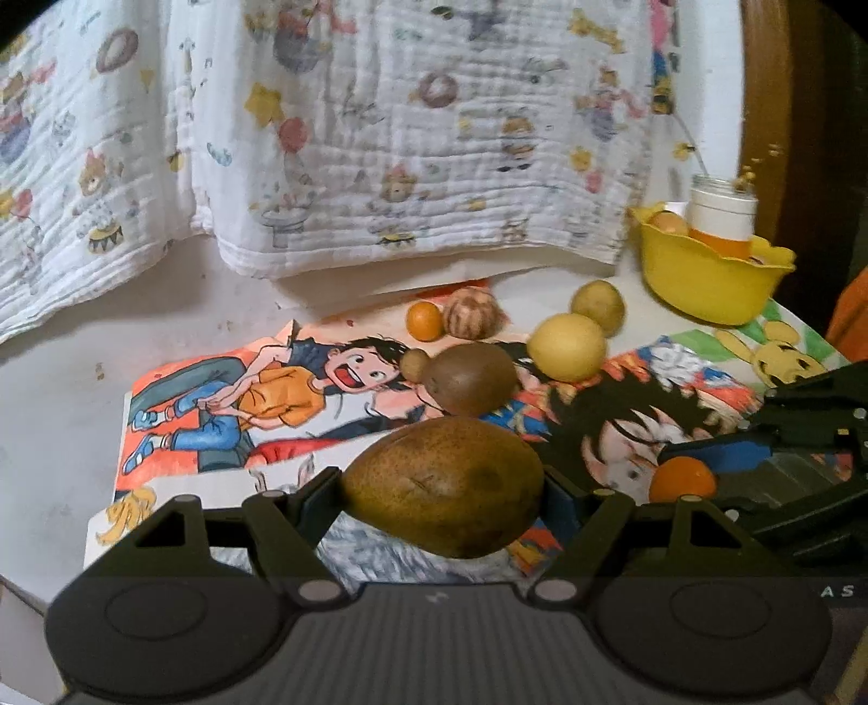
Query: Let me check the distance from the printed white cloth at [380, 135] to the large brown pear at [445, 486]. Measure in centimetres.
Result: 27.3 cm
Query: Let me check the distance from the yellow bowl at [705, 282] to the white jar at [721, 209]. Measure in centimetres.
Result: 8.4 cm
Query: Let me check the distance from the orange at [682, 478] to the cartoon-printed mat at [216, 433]. Measure in centimetres.
Result: 29.4 cm
Query: 10 cm of clearance, enough for the large brown pear? (Y/N)
Result: Y
Query: When you look at this photo, can you tell me which of the two, the large brown pear or the printed white cloth, is positioned farther away from the camera that took it?
Result: The printed white cloth
Query: What's the range from the camera to the orange (centimetres)?
Result: 15.0 cm
